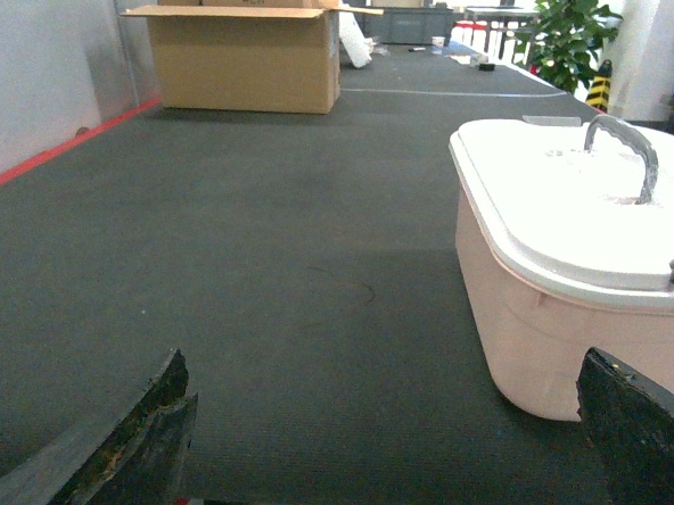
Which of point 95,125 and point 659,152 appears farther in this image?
point 95,125

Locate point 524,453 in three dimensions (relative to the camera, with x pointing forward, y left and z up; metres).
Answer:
(0.330, -0.138, -0.149)

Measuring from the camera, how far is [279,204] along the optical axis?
0.713 m

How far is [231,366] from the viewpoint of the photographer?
40.0 centimetres

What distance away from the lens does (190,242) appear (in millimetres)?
600

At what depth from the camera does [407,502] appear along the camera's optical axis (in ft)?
1.072

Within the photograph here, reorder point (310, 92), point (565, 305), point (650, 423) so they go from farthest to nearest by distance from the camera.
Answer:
point (310, 92)
point (565, 305)
point (650, 423)

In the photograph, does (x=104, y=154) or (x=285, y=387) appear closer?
(x=285, y=387)

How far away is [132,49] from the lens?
4.196ft

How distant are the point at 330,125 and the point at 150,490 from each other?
1104 mm

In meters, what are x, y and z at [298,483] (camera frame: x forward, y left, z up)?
(0.330, 0.028, -0.170)

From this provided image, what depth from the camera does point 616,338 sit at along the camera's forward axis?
0.903 feet

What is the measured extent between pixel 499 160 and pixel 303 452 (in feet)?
0.957

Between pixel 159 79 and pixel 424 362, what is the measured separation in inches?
44.30

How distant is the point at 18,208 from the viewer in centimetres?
69.3

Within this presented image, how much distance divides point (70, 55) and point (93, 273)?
733mm

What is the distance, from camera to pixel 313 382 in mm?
384

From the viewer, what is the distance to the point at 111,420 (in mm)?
74

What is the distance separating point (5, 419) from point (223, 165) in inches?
23.21

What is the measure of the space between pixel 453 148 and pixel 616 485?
16.16 inches

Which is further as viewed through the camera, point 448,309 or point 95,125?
point 95,125

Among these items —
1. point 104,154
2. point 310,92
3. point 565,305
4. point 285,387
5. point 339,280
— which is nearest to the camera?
point 565,305

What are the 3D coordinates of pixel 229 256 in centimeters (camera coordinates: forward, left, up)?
(57.0, 13.3, -0.5)
